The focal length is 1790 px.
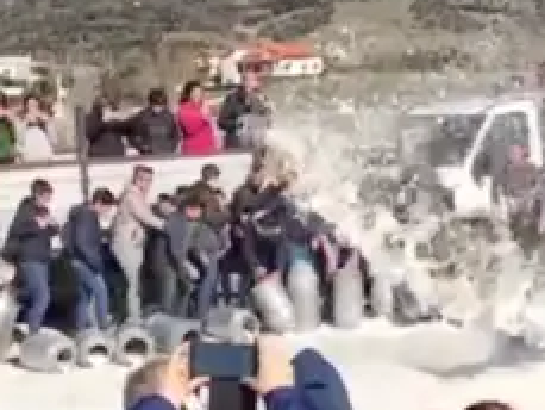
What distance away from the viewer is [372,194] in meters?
15.5

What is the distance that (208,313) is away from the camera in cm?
1389

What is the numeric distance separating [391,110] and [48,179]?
11.9ft

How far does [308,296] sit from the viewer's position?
1417cm

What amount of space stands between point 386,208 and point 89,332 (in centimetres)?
323

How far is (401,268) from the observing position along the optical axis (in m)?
14.8

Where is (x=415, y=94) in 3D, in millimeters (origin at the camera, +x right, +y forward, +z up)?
(1395, 17509, 1081)

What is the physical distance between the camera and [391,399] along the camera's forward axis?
11.7 metres

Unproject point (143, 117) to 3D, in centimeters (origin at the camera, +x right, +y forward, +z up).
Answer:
(-113, 1572, 76)

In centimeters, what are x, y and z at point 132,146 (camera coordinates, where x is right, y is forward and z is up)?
(-124, 1586, 52)

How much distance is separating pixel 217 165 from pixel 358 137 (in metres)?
1.42

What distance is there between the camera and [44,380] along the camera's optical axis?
41.8 feet

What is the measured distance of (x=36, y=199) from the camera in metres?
13.3

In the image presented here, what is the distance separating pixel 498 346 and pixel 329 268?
5.36 ft

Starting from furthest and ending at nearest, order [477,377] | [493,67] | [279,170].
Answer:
[493,67] > [279,170] > [477,377]

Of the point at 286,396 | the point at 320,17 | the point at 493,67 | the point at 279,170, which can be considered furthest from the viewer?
the point at 320,17

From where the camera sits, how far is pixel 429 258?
48.5ft

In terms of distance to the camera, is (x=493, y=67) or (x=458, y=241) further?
(x=493, y=67)

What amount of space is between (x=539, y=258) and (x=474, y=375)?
188 centimetres

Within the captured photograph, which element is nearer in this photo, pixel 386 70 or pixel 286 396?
pixel 286 396

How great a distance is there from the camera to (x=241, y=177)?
15.7 meters

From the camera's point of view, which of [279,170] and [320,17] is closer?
[279,170]

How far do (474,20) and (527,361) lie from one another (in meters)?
19.9
